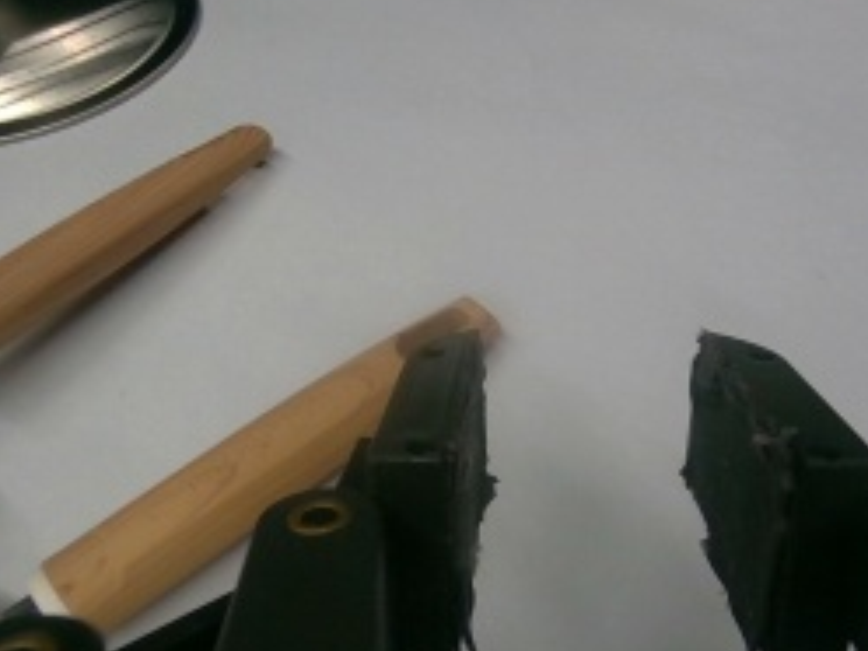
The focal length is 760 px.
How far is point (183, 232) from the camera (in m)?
0.240
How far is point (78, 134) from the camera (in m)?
0.268
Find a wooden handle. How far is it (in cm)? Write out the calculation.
Position in the image: (64, 264)
Opposite edges: (65, 223), (101, 283)
Size in pixels = sqrt((101 - 65)**2 + (283 - 223)**2) = 70 px
Physical size ~ 1.9 cm
Distance = focal length * physical size / size in pixels = 760 * 1.9 / 70 = 20.6 cm
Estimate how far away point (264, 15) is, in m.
0.315
